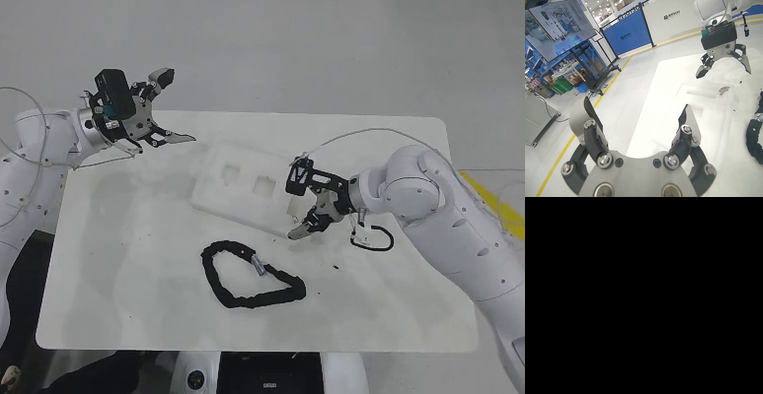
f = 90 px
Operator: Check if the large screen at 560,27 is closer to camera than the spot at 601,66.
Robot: Yes
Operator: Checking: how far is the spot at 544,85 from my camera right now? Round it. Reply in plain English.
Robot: Relative to the camera, the spot at 544,85 sits at a depth of 3.8 m.
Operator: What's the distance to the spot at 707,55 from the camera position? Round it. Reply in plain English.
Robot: The camera sees the spot at 707,55 at a depth of 0.3 m.
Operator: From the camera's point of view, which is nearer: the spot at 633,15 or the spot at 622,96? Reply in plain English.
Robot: Of the spot at 633,15 and the spot at 622,96, nearest the camera position is the spot at 622,96.
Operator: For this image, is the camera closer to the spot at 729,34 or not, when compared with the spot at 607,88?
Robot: Yes
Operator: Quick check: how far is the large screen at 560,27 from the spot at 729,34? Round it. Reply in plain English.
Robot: The 3D distance between the large screen at 560,27 and the spot at 729,34 comes to 2.3 m.
